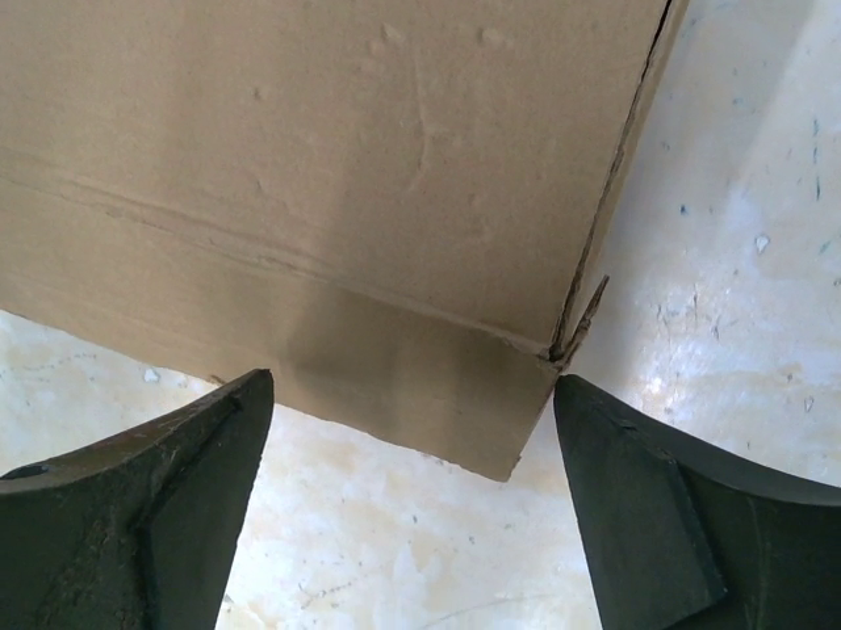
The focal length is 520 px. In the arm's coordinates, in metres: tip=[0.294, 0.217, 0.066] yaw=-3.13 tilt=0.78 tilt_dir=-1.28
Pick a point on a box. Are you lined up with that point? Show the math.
Box: pixel (351, 197)
Going straight down, the gripper lands at: (408, 387)
Error right in the image: about -0.011 m
Error up in the image: about 0.053 m
Image right, in the arm's axes = (cos(yaw), sin(yaw)) = (cos(-3.13), sin(-3.13)) = (-1.000, -0.012)
Image up, in the arm's axes = (-sin(yaw), cos(yaw)) = (0.012, -1.000)
Move = error right * image right + error up * image up = -0.011 * (-1.000, -0.012) + 0.053 * (0.012, -1.000) = (0.012, -0.053) m
Target = tip + move = (0.294, 0.217) + (0.012, -0.053) = (0.306, 0.164) m
Length of the move = sqrt(0.012^2 + (-0.053)^2) = 0.054 m
Lined up (within 0.02 m)? 0.054 >= 0.02, so no
